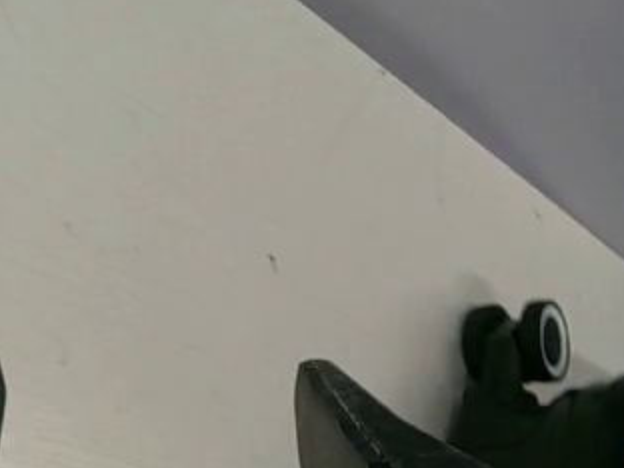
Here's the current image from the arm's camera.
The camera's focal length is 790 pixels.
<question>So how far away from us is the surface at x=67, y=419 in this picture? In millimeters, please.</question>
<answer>~316 millimetres</answer>
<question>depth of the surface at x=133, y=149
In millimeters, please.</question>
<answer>~373 millimetres</answer>
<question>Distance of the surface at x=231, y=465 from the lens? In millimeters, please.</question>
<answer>~377 millimetres</answer>
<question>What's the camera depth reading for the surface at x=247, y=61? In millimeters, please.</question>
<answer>~446 millimetres</answer>
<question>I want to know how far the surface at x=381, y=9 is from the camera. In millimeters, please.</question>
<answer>~517 millimetres</answer>
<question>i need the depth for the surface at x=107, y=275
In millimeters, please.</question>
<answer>~347 millimetres</answer>
